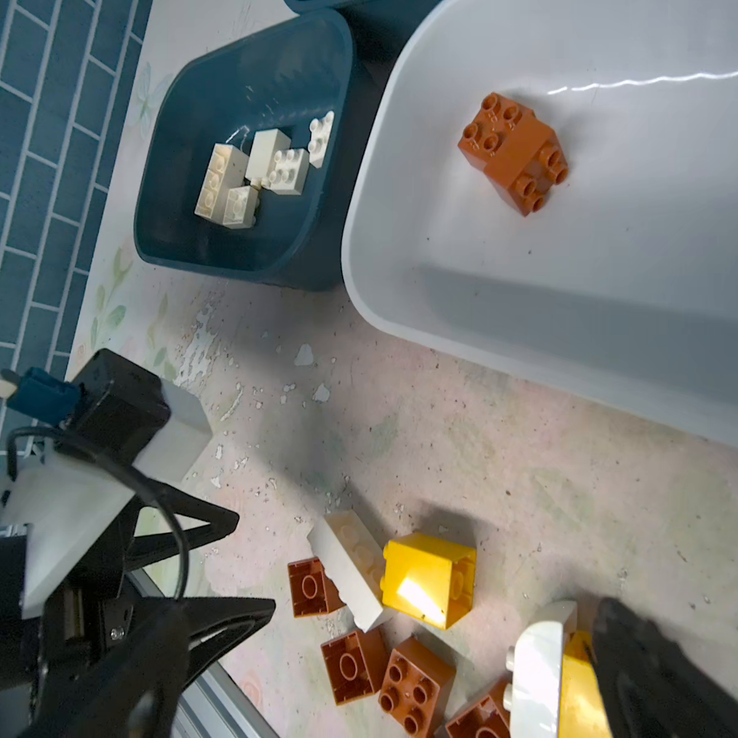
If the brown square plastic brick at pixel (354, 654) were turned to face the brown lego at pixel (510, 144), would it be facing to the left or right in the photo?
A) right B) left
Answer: A
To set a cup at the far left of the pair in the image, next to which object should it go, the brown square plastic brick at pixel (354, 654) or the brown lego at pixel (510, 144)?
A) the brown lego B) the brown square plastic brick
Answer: B
